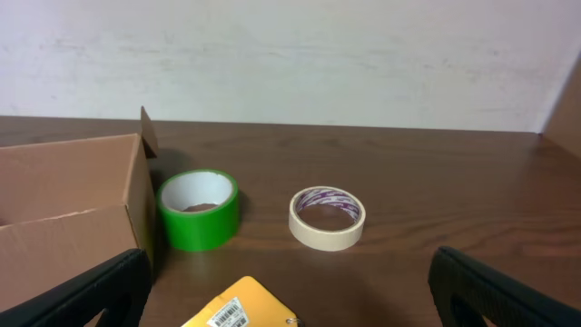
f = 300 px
Answer right or left: where is the barcode label at 234,313 relative to the box at 77,200 in the photo? Answer: right
moving the gripper 1.9 inches forward: do the fingertips end up past the barcode label at 234,313? Answer: No.
Would 4 inches of travel straight ahead put the fingertips short of the box at 77,200? Answer: Yes.
